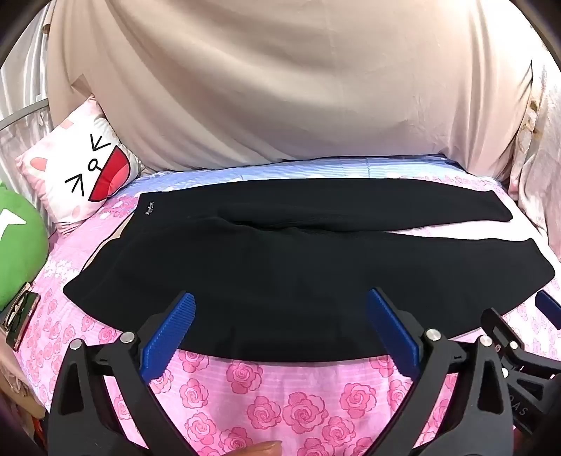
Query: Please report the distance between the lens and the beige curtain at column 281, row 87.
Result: 35.1 cm
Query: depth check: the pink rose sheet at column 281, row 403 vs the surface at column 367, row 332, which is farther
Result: the surface at column 367, row 332
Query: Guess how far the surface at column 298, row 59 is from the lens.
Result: 31.2 cm
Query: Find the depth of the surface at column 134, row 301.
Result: 22.8 cm
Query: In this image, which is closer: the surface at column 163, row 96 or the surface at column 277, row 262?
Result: the surface at column 277, row 262
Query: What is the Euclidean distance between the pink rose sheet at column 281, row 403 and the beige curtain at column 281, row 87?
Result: 47.1 cm
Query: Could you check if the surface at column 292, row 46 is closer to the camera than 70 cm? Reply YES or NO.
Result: YES
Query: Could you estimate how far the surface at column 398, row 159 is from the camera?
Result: 49.9 cm
